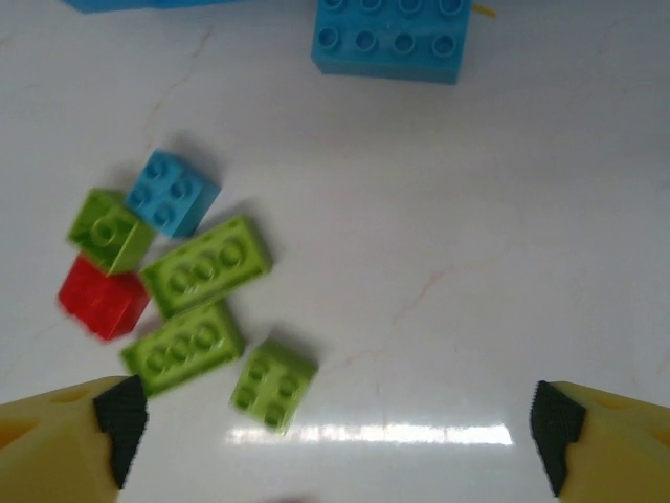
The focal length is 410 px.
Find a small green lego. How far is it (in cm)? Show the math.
Pixel: (273, 385)
Edges: (254, 417), (292, 348)
Size in pixels = √((292 - 254)² + (417 - 348)²) = 79 px
Actual size ≈ 3.7 cm
Distance from the camera = focal length · actual size / size in pixels = 410 · 3.7 / 79 = 19.2 cm
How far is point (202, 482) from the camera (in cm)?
23.0
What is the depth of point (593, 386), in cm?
18.2
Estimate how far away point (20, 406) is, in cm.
7.5
